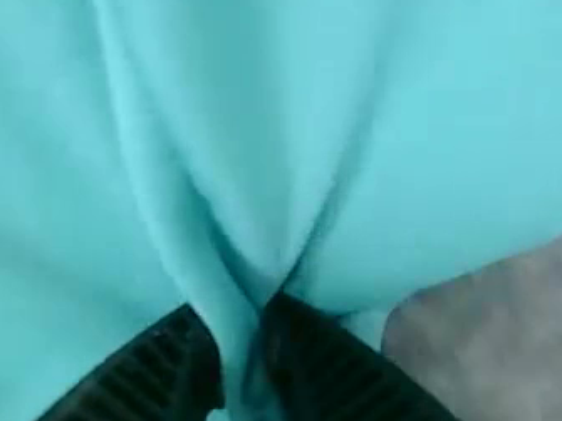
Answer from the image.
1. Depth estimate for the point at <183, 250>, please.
12.4 cm.
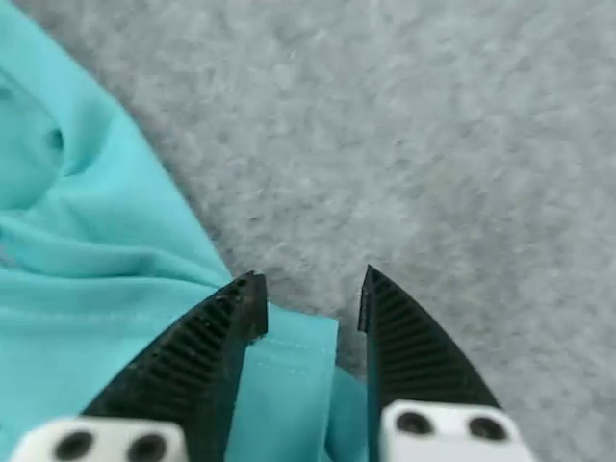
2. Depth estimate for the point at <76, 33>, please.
11.6 cm.
